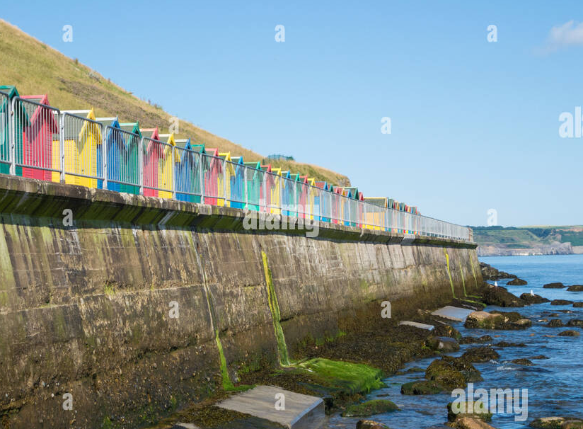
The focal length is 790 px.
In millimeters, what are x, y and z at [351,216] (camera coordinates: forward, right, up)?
(35104, 2633, -84)

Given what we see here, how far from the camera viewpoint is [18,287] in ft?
34.9

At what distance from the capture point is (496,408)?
63.8 feet

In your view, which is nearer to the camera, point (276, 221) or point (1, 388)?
point (1, 388)

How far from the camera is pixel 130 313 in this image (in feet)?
45.3

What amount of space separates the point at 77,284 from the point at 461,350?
850 inches

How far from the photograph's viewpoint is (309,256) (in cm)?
2694

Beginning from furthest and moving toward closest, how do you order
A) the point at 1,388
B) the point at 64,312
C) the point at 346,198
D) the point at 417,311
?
the point at 417,311 > the point at 346,198 > the point at 64,312 > the point at 1,388

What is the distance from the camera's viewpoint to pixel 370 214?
3834cm

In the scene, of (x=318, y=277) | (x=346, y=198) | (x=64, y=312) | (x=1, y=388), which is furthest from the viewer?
(x=346, y=198)

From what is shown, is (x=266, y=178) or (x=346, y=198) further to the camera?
(x=346, y=198)

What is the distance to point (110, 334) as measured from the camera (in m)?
12.9

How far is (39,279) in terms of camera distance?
11204mm

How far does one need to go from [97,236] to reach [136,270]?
1.42m

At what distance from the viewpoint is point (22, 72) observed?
7782 cm

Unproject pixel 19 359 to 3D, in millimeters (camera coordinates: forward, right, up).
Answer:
(10282, -3564, -1903)

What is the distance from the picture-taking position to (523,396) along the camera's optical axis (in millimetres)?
21645

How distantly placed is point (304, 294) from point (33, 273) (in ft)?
48.4

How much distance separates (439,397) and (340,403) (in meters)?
3.08

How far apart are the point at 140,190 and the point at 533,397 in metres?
12.7

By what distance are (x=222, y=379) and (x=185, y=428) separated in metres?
4.28

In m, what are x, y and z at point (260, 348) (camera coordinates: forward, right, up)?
(20.18, -0.81, -3.43)

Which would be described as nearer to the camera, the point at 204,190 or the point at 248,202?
the point at 204,190
